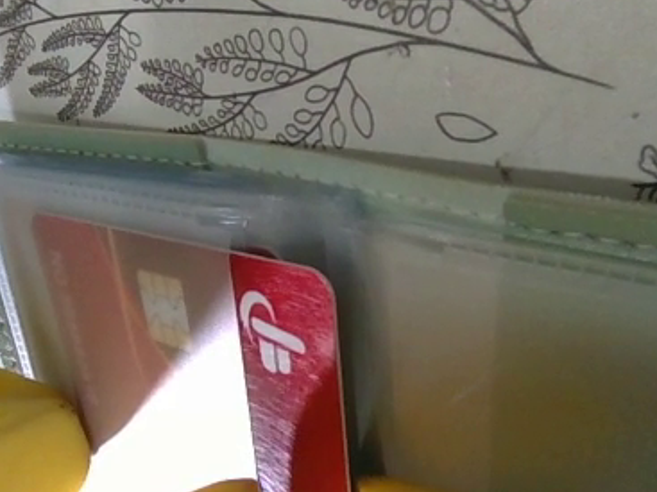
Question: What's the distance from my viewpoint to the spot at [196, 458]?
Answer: 102 millimetres

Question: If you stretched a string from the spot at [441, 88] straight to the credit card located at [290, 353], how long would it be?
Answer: 35 millimetres

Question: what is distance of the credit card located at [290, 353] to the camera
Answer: 83 millimetres

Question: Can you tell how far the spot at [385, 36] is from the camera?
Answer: 75 millimetres

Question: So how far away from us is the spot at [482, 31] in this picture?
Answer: 69 millimetres

